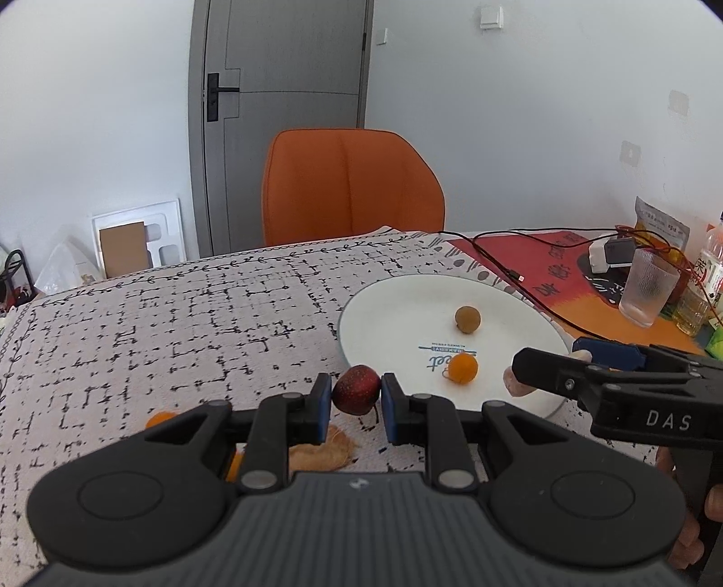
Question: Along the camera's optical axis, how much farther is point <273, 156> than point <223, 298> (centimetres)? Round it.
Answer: 28 centimeters

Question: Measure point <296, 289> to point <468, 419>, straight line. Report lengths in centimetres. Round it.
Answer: 30 centimeters

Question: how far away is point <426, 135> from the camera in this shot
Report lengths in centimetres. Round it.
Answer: 122 centimeters

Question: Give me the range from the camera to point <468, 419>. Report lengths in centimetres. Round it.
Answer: 10 centimeters

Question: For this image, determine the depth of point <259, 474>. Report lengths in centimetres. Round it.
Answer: 6 centimeters

